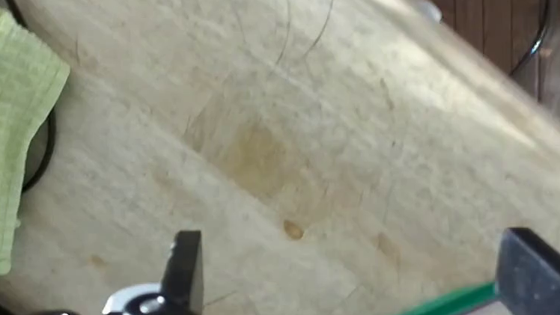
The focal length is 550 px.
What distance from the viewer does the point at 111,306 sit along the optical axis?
0.430m

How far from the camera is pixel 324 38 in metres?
0.377

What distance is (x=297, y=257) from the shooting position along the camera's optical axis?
41.7 cm

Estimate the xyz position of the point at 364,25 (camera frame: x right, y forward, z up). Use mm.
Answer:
(56, 373, 88)

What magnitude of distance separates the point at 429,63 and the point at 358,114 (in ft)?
0.186

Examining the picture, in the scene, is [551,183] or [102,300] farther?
[102,300]

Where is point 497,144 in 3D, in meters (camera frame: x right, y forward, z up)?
(0.147, 0.384, 0.009)

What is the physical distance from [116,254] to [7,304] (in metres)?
0.111

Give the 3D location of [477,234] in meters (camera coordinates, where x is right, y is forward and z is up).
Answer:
(0.141, 0.401, -0.056)

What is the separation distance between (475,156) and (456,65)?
0.209 feet

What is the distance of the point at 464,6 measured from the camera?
1.293 m

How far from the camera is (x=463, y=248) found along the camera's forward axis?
0.404 m

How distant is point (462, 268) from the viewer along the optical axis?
1.338ft

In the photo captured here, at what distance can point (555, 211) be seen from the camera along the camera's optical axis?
392 mm

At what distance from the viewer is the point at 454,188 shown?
394 millimetres

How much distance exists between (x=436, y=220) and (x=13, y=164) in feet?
1.023

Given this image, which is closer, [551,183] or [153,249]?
[551,183]

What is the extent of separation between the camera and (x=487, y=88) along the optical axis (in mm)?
378

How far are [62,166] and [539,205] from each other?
0.349 m

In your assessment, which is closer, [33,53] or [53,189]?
[33,53]

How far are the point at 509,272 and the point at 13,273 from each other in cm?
40.2
